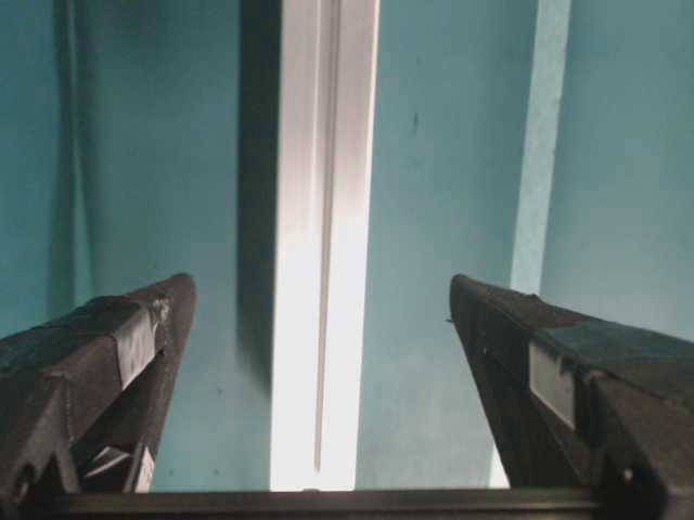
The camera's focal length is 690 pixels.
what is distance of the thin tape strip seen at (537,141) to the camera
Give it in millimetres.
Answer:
Approximately 265 millimetres.
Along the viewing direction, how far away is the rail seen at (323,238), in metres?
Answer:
Somewhere near 0.217 metres.
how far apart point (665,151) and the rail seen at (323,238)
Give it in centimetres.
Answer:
14.2 centimetres or so.
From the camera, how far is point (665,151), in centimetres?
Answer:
I'd estimate 26.3 centimetres.
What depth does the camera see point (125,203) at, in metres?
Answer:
Its depth is about 0.277 metres.
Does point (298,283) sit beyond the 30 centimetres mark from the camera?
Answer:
no
